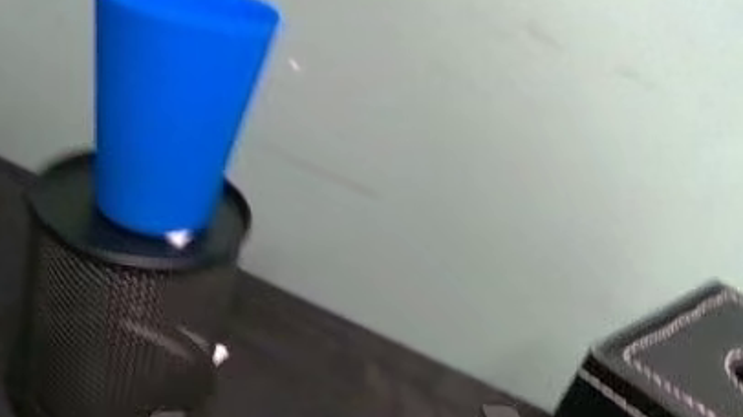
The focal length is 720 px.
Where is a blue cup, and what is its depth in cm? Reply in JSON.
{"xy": [182, 42], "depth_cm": 21.6}
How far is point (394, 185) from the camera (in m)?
0.643
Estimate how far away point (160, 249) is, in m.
0.250
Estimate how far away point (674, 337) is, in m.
0.287
